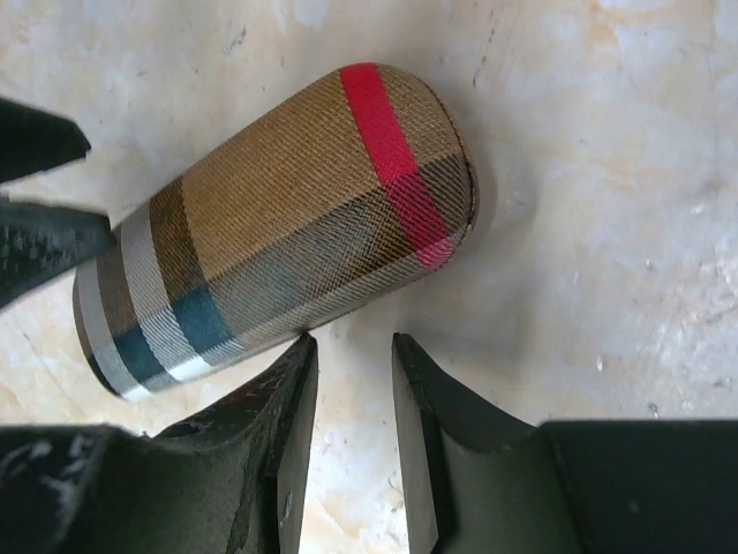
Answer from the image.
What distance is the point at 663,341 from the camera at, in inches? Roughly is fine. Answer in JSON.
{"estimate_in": 5}

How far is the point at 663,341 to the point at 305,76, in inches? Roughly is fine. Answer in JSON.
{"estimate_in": 5}

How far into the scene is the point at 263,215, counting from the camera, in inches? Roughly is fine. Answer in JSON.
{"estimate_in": 5}

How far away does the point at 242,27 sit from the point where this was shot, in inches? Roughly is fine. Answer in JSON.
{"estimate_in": 6}

